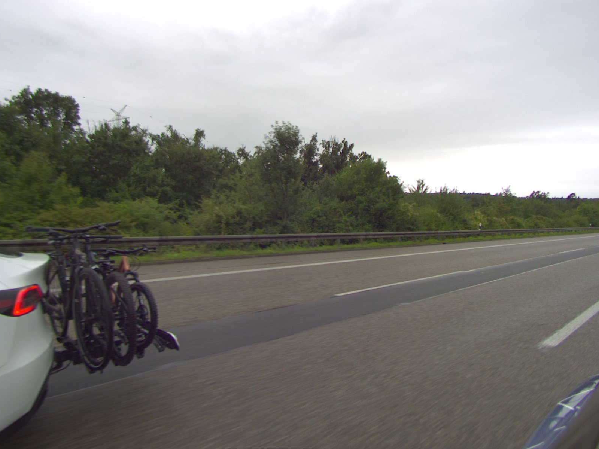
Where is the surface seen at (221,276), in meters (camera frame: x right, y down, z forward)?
(-2.05, 1.31, 9.58)

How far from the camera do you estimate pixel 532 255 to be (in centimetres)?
1723

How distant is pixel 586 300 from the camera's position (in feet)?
25.0

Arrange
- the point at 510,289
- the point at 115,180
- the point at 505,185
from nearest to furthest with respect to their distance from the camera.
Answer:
the point at 510,289 → the point at 115,180 → the point at 505,185

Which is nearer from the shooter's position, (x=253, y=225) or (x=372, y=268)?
(x=372, y=268)

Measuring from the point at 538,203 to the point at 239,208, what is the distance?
231 feet

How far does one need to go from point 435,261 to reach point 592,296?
243 inches

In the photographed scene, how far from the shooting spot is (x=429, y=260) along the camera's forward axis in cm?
1445

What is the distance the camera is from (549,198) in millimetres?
70794

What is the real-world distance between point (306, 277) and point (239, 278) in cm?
172

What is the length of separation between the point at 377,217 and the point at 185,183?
27610 millimetres

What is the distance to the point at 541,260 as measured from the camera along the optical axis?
15640mm

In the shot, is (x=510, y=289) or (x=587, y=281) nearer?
(x=510, y=289)

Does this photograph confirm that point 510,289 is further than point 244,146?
No

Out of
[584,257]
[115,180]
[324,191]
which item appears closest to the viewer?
[584,257]

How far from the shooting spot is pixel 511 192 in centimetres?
5710

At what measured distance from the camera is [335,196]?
2884 cm

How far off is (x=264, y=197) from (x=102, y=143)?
24.8 meters

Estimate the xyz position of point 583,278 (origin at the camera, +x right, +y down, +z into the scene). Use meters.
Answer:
(7.55, 1.38, 10.55)

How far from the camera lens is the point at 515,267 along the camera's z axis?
12.7 m

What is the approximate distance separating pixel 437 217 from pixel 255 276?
28666mm

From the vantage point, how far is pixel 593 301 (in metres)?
7.55

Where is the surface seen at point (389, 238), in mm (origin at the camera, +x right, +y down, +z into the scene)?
(6326, 926, 27075)
